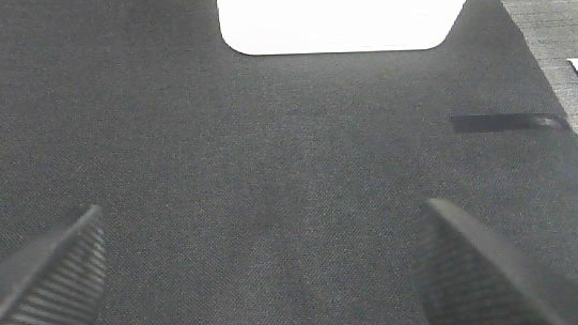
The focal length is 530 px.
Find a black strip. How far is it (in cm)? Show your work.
Position in the image: (509, 122)
Endpoints: (452, 124), (565, 120)
Size in the image = √((565 - 452)² + (124 - 120)²) = 113 px
Actual size ≈ 9.7 cm
Distance = focal length × actual size / size in the image = 530 × 9.7 / 113 = 45.5 cm
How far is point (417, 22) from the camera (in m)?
0.466
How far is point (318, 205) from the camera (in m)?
0.395
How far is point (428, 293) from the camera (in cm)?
10.9
